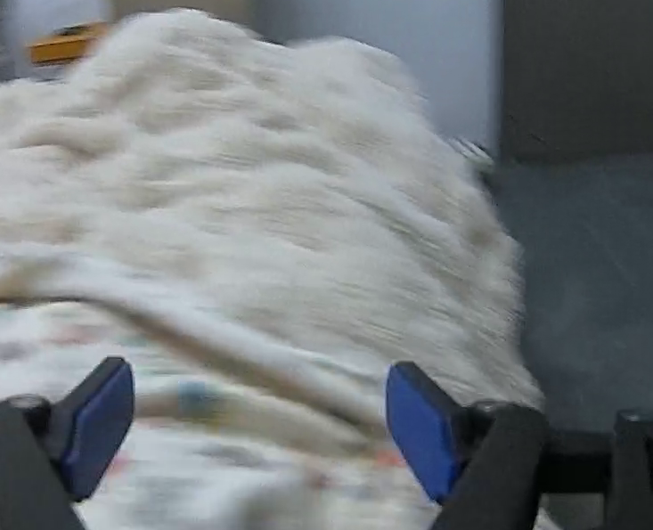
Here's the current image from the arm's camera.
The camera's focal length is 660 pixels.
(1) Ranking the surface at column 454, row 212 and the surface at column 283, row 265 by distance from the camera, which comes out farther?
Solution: the surface at column 454, row 212
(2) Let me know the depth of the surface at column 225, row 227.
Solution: 0.427 m
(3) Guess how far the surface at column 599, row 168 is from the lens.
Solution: 2.135 m
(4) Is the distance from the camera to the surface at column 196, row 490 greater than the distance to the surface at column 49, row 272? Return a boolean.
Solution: false
